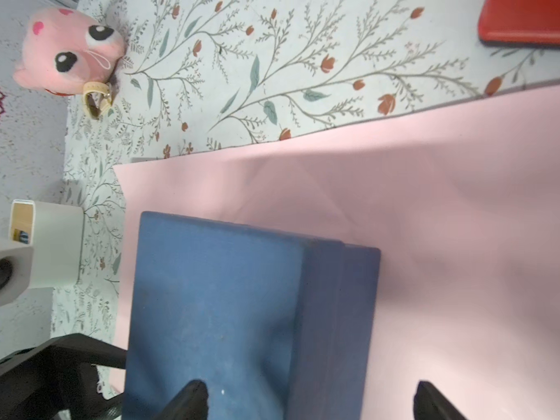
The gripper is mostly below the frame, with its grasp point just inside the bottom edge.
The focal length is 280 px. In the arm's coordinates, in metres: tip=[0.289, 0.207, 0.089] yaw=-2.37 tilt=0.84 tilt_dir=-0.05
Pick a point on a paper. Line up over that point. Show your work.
Paper: pixel (528, 204)
Where the gripper would land: (389, 348)
Offset right in the picture ≈ 0.066 m
Offset up in the picture ≈ 0.067 m
Picture right, in the arm's axes = (cos(yaw), sin(yaw)) = (cos(-2.37), sin(-2.37)) = (-0.717, -0.697)
Picture up, in the arm's axes = (-sin(yaw), cos(yaw)) = (0.697, -0.717)
Move = offset right × picture right + offset up × picture up = 0.066 × (-0.717, -0.697) + 0.067 × (0.697, -0.717) = (-0.001, -0.094) m
Target = tip + move = (0.289, 0.207) + (-0.001, -0.094) = (0.288, 0.113) m
Distance to move = √((-0.001)² + (-0.094)²) = 0.094 m
Lined up already (within 0.02 m)? 0.094 ≥ 0.02, so no
